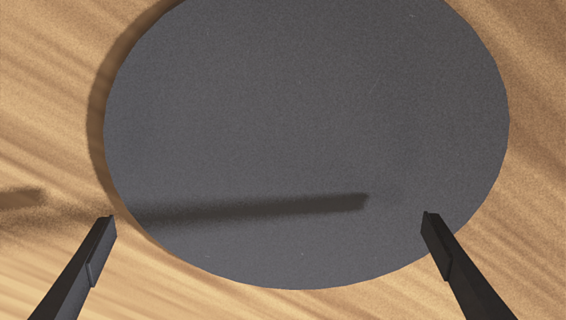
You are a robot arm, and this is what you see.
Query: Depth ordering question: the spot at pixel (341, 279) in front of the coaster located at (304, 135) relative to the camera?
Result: No
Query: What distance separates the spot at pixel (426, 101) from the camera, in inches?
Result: Roughly 4.4 in
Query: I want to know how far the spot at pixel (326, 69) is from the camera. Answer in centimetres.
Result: Roughly 10.6 cm
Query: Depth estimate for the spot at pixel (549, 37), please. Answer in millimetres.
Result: Roughly 106 mm
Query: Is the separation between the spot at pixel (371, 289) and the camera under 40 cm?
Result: Yes
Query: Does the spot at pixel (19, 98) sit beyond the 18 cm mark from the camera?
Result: No
